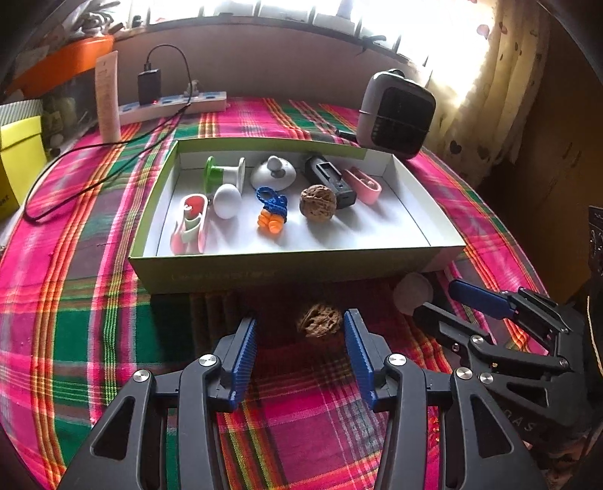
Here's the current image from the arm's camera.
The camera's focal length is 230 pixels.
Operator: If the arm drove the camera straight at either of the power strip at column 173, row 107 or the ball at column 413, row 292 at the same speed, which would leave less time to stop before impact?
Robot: The ball.
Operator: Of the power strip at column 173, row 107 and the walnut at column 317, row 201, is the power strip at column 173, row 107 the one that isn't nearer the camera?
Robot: Yes.
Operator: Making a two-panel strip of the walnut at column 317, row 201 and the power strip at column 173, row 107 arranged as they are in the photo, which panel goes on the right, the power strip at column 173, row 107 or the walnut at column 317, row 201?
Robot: The walnut.
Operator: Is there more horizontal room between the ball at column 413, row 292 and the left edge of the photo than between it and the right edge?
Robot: Yes.
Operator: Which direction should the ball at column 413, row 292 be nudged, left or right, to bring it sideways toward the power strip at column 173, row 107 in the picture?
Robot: Left.
